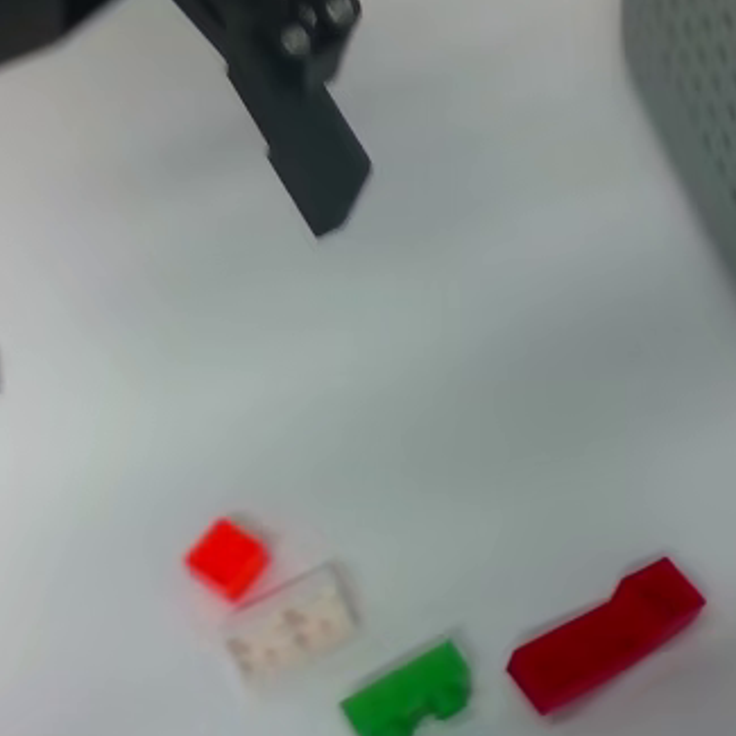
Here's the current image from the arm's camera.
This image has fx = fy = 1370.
What's the real length of the red block at (655, 603), longest dimension?
A) 1.9 inches
B) 1.1 inches
Answer: A
Looking at the red block at (655, 603), how wide is it?
A) 1.1 inches
B) 1.9 inches
C) 3.2 inches
D) 0.6 inches
Answer: D
